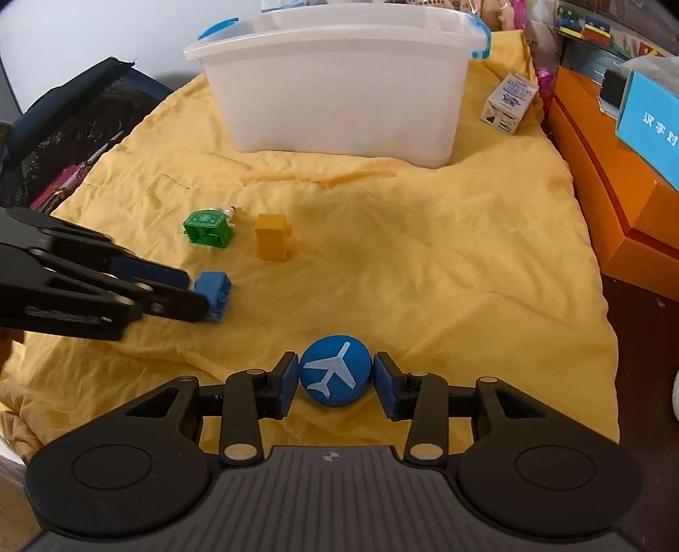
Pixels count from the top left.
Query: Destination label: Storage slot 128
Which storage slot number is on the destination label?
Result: Slot 128
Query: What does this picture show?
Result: Black grippers work over a yellow cloth with small colourful pieces on it, and a whitish plastic bin stands at the back.
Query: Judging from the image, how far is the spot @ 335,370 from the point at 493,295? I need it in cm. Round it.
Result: 11
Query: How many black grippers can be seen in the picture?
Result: There are two black grippers.
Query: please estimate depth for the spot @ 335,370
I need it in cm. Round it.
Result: 14
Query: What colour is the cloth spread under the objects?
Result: Yellow
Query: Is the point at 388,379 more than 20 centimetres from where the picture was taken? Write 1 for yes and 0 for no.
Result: 0
